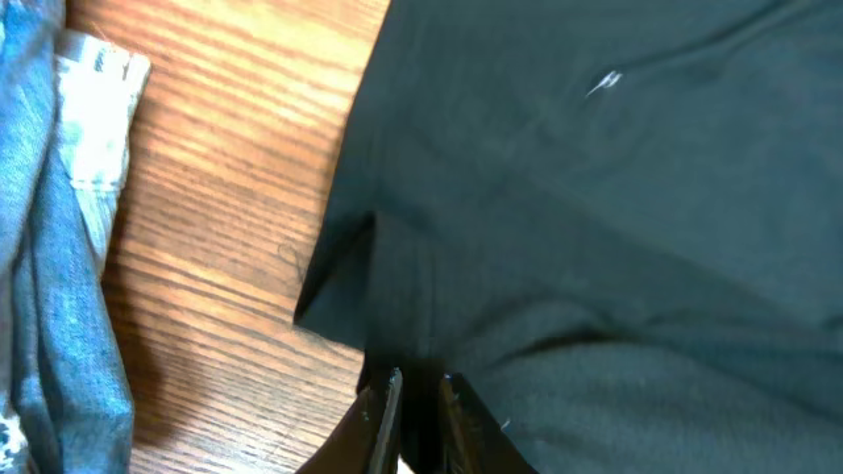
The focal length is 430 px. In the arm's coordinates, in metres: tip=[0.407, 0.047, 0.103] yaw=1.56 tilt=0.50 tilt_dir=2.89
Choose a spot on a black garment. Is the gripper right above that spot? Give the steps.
Black garment: at (581, 244)
Going straight down, the gripper lands at: (391, 317)
Gap right in the picture ~ 0.093 m
Gap up in the picture ~ 0.035 m
Picture right, in the arm's axes = (cos(yaw), sin(yaw)) = (cos(1.56), sin(1.56)) = (0.011, 1.000)
Picture up, in the arm's axes = (-sin(yaw), cos(yaw)) = (-1.000, 0.011)
Move = gap right * picture right + gap up * picture up = 0.093 * (0.011, 1.000) + 0.035 * (-1.000, 0.011) = (-0.034, 0.093) m
Target = tip + move = (0.407, 0.047) + (-0.034, 0.093) = (0.373, 0.140) m
Length of the move = sqrt((-0.034)**2 + 0.093**2) = 0.099 m
Lined up (within 0.02 m)? 0.099 >= 0.02, so no
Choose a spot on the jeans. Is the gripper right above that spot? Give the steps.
Jeans: at (71, 79)
Going straight down, the gripper lands at: (391, 317)
Gap right in the picture ~ -0.122 m
Gap up in the picture ~ 0.092 m
Picture right, in the arm's axes = (cos(yaw), sin(yaw)) = (cos(1.56), sin(1.56)) = (0.011, 1.000)
Picture up, in the arm's axes = (-sin(yaw), cos(yaw)) = (-1.000, 0.011)
Move = gap right * picture right + gap up * picture up = -0.122 * (0.011, 1.000) + 0.092 * (-1.000, 0.011) = (-0.093, -0.121) m
Target = tip + move = (0.407, 0.047) + (-0.093, -0.121) = (0.314, -0.074) m
Length of the move = sqrt((-0.093)**2 + (-0.121)**2) = 0.153 m
Lined up (within 0.02 m)? 0.153 >= 0.02, so no
